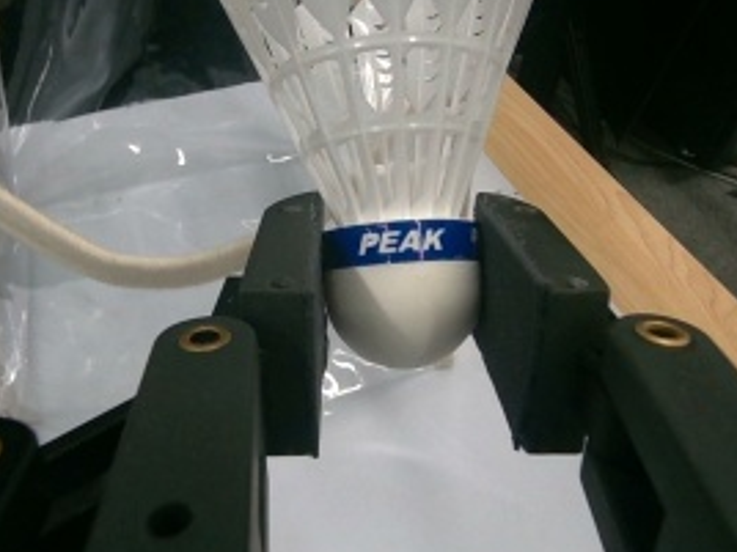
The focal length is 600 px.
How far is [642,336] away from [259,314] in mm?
46

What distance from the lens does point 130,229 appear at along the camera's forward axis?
40.2 centimetres

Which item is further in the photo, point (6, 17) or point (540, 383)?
point (6, 17)

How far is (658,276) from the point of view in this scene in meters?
0.427

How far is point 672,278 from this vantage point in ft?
1.394

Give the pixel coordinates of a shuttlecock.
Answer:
(386, 105)

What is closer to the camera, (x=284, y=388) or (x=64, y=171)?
(x=284, y=388)

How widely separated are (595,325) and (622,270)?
38.3cm

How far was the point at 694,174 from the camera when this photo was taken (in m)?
1.510

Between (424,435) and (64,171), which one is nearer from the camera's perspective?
(424,435)

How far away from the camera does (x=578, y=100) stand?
1.439 meters

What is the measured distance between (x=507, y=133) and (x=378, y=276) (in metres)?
0.461

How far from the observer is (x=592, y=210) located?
465 millimetres

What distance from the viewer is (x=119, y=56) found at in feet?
1.212

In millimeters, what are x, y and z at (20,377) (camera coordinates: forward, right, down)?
(328, -193, 56)

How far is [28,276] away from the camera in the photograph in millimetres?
373

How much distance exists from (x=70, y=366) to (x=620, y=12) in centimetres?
134.0

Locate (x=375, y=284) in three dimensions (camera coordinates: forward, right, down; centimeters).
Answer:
(9.3, 0.1, 0.1)
